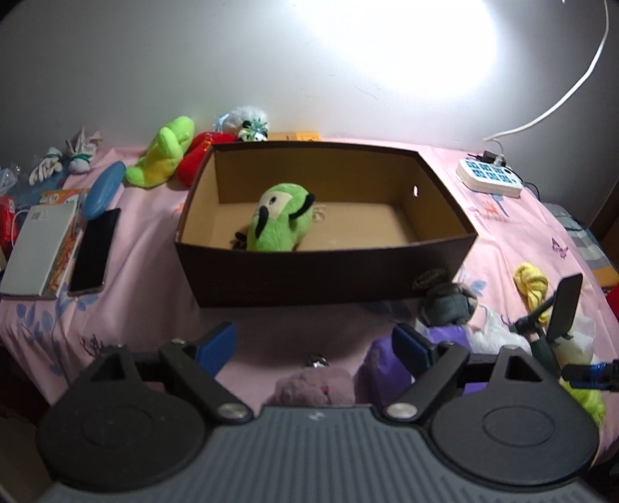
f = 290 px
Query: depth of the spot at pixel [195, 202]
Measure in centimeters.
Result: 31.6 cm.
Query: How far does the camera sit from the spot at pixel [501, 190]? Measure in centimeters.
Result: 57.6 cm.
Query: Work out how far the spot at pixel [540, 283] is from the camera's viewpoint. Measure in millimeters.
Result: 344 mm.
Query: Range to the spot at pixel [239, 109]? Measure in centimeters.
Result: 53.5 cm.
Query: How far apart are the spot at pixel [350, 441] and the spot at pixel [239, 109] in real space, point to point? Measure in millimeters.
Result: 622 mm.
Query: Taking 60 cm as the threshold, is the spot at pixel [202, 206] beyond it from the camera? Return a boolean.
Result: False
